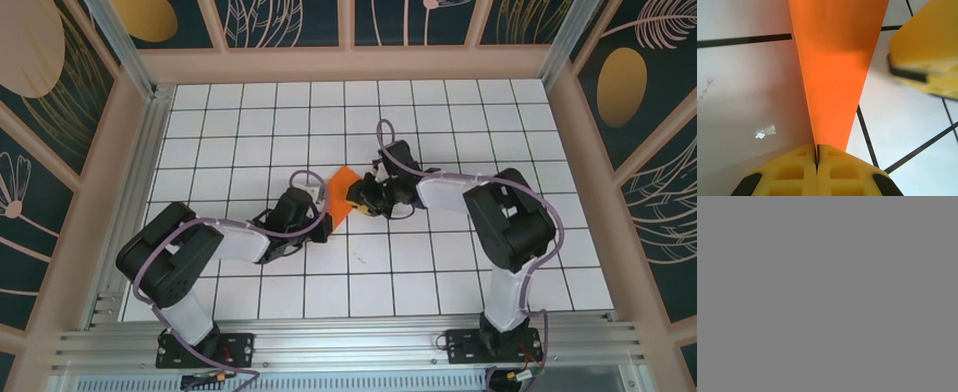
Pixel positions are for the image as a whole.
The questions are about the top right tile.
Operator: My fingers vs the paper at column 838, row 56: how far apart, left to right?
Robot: That's 1.4 cm to the right.
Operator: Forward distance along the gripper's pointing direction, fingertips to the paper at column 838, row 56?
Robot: 4.8 cm more.
